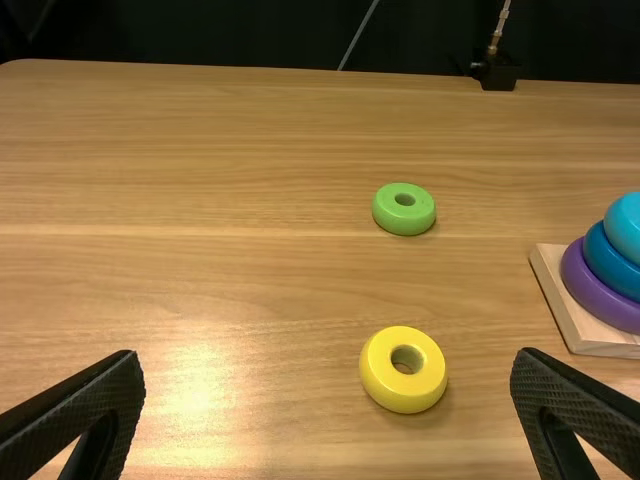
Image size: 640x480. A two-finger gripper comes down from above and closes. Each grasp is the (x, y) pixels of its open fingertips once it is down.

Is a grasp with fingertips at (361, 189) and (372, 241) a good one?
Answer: No

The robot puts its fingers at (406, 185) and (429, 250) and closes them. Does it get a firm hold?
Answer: Yes

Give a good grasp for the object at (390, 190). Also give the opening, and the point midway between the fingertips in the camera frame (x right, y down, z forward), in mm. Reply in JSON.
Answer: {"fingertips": [[359, 205], [446, 224]], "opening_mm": 73, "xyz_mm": [66, -19, 327]}

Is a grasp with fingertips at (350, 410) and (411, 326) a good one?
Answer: Yes

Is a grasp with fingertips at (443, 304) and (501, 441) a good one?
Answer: No

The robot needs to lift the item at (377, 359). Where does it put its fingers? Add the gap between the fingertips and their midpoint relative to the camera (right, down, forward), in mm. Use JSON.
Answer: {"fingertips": [[343, 350], [460, 403]], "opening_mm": 69, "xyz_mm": [43, 78, 221]}

